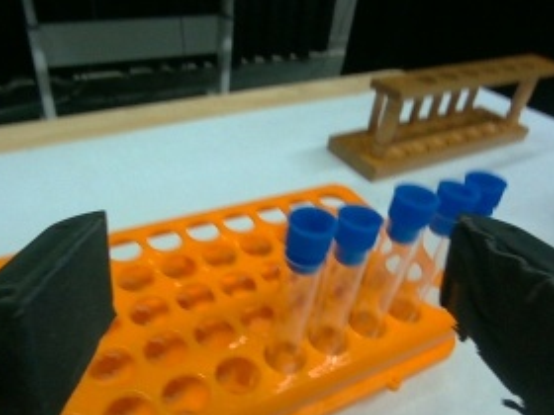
If the blue-capped test tube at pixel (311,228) and the blue cap at pixel (414,206) traded places in a tray, with the blue-capped test tube moving to where the blue cap at pixel (414,206) is, which way in the image would the blue-capped test tube move, right or left? Format: JSON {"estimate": "right"}
In the horizontal range covered by the blue-capped test tube and the blue cap at pixel (414,206), is the blue-capped test tube at the right or left end? Format: JSON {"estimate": "left"}
Is less or more of the orange rack at pixel (181,394) found on the photo's left half than on its right half? Format: JSON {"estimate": "more"}
